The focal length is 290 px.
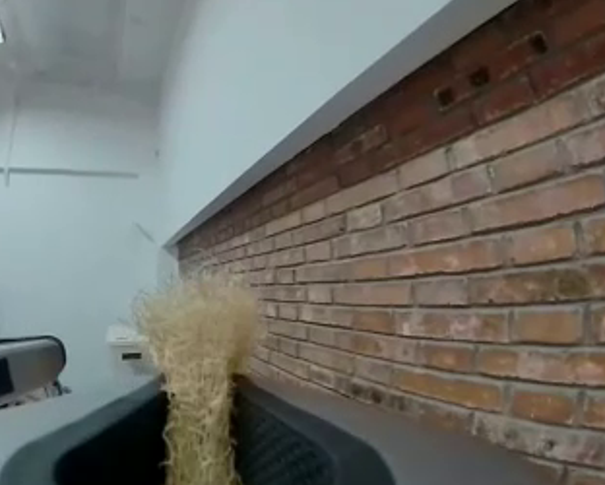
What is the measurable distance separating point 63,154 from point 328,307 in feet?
8.850

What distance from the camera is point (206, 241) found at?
5.758 feet

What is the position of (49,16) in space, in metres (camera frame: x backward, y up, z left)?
(-1.411, 1.929, 1.907)

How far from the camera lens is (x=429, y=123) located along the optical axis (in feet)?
1.916

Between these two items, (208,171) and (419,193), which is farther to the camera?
(208,171)

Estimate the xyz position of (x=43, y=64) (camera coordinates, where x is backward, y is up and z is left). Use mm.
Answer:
(-1836, 1820, 2404)

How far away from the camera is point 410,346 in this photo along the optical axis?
0.619m

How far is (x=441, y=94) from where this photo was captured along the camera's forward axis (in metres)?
0.555

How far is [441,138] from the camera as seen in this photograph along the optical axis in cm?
56.8

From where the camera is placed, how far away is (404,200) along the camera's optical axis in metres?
0.645

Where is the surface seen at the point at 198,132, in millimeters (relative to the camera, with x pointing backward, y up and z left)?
(-1422, 589, 523)

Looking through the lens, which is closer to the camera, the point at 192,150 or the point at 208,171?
the point at 208,171

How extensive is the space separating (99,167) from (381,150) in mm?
2588

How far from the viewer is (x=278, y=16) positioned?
752mm

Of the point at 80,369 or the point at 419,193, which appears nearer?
the point at 419,193

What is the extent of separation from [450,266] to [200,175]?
3.897 ft

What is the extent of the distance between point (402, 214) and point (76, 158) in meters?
2.763

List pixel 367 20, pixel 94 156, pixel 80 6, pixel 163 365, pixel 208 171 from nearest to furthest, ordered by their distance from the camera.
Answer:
pixel 163 365, pixel 367 20, pixel 208 171, pixel 80 6, pixel 94 156

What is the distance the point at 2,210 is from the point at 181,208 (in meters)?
1.753

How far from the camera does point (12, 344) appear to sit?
9.7 cm

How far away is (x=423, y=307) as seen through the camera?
0.601 metres

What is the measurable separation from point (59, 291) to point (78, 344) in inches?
19.43

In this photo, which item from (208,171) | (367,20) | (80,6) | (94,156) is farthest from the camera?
(94,156)
